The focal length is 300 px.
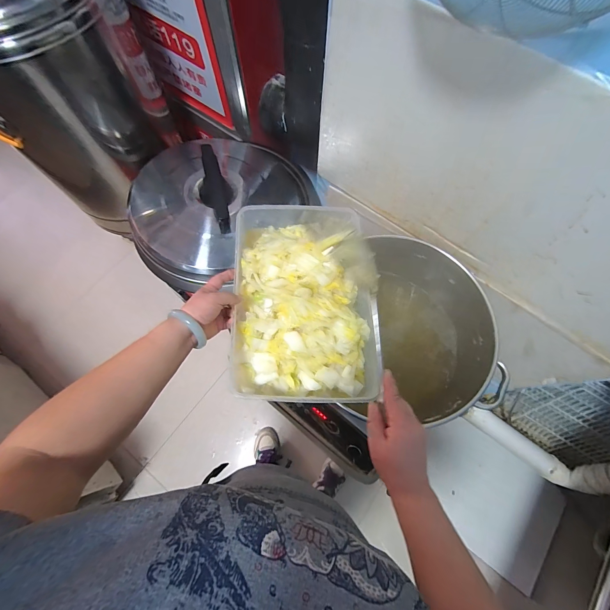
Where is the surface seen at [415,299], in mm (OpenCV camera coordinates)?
(292, -14, 790)

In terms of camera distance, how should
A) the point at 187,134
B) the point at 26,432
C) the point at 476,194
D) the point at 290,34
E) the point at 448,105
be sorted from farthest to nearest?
the point at 187,134, the point at 290,34, the point at 476,194, the point at 448,105, the point at 26,432

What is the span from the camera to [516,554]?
3.778 feet

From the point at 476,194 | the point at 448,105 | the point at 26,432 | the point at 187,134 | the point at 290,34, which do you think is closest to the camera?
the point at 26,432

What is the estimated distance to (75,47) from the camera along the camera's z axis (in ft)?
2.073

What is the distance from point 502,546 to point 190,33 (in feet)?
6.400

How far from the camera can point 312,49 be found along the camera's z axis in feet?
2.071

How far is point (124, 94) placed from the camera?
0.739 metres

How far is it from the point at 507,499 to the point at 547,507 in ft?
0.529

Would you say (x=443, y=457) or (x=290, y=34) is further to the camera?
(x=443, y=457)

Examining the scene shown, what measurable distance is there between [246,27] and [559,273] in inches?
32.77

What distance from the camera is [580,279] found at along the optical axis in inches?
22.02

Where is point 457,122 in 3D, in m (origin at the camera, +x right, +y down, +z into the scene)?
(0.257, -0.307, 0.503)

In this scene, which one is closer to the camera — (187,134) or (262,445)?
(187,134)

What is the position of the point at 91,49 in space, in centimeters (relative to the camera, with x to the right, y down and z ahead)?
(-46.0, -55.1, 64.5)

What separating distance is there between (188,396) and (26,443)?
3.745 ft

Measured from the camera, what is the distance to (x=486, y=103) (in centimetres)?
45.6

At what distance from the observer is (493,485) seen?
3.900 ft

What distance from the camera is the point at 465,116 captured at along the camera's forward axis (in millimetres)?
488

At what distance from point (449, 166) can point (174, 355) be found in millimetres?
580

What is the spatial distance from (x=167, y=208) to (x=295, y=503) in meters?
0.811

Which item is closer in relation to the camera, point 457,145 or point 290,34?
point 457,145

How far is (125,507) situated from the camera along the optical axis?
8.56 inches
